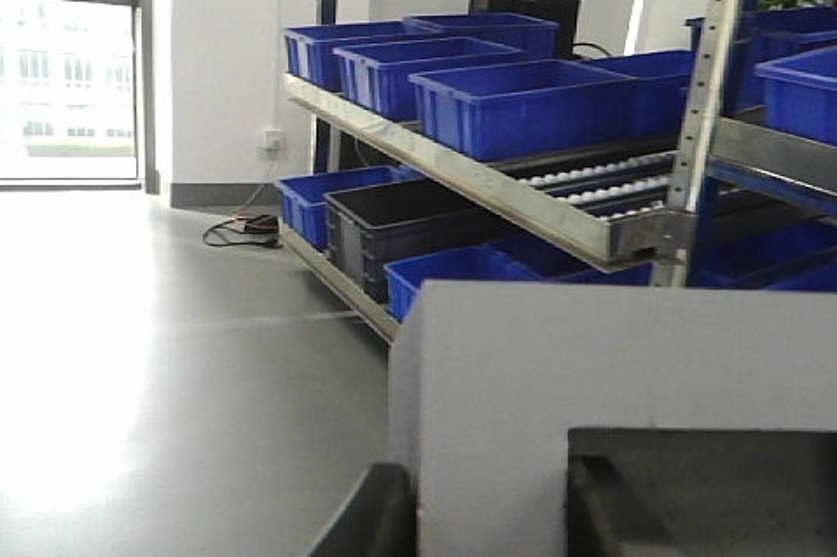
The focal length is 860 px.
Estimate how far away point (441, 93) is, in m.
2.061
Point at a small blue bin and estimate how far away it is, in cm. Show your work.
Pixel: (504, 112)
Edges: (422, 120), (629, 99)
Apparent span = √((629 − 422)² + (120 − 99)²) = 208 px
Actual span ≈ 51.3 cm
Depth = focal length × actual span ÷ apparent span = 860 × 51.3 ÷ 208 = 212.1 cm
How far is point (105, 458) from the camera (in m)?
2.036
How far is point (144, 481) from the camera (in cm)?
197.1
